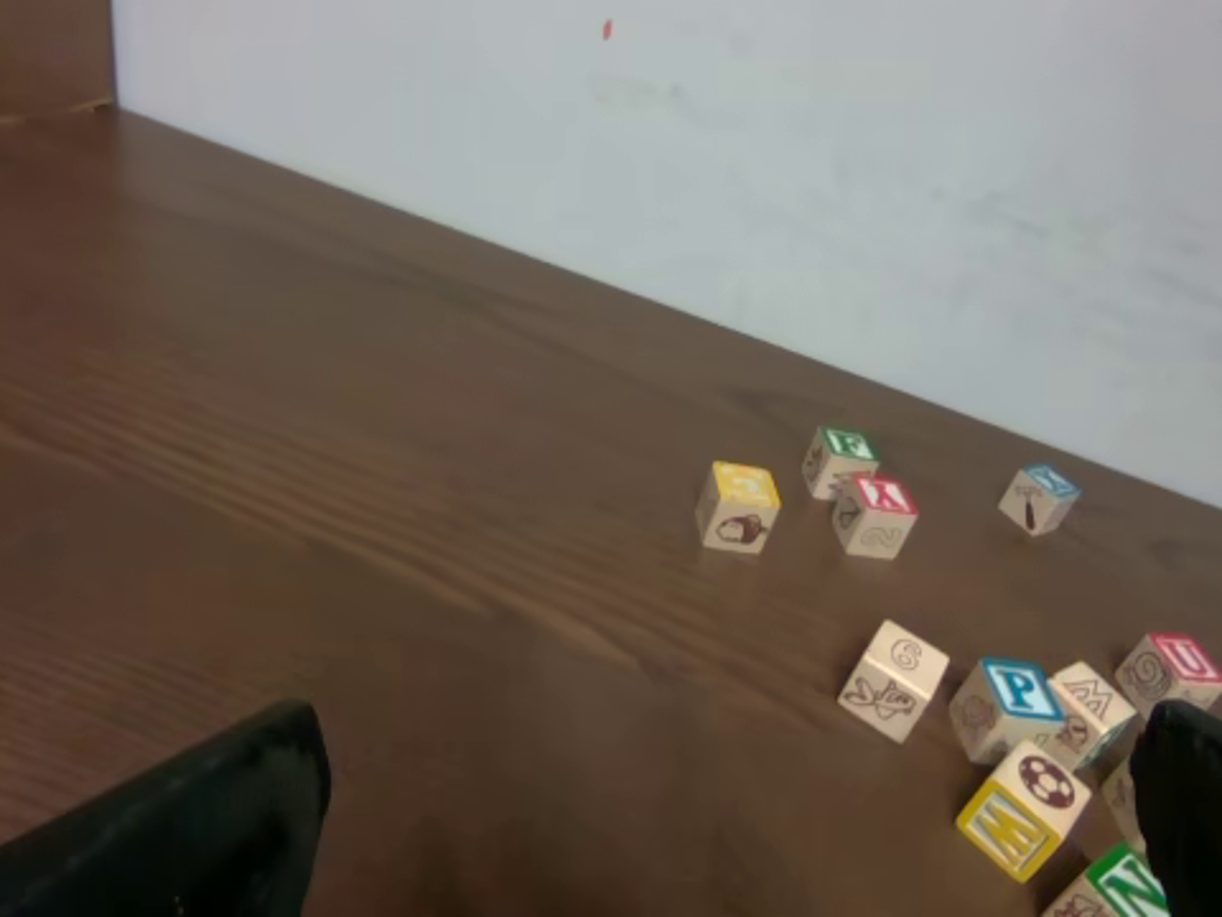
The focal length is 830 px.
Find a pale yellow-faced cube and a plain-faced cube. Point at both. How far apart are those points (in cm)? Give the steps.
Pale yellow-faced cube: at (737, 508), depth ≈ 38.5 cm
Plain-faced cube: at (897, 676), depth ≈ 31.6 cm
Offset in the image plane ≈ 8.5 cm
Depth offset = 38.5 - 31.6 = 6.9 cm
Distance = sqrt(offset in the image plane^2 + depth offset^2) = sqrt(8.5^2 + 6.9^2) = 10.9 cm
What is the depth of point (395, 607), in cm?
30.7
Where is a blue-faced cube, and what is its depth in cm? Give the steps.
Location: (1004, 704)
Opposite edges: (954, 730), (1048, 683)
Span in the image = sqrt((1048 - 954)^2 + (730 - 683)^2) = 105 px
Physical span ≈ 4.3 cm
Depth = focal length * physical span / span in the image = 830 * 4.3 / 105 = 34.0 cm
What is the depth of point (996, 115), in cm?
51.8
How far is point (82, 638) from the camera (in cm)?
25.8
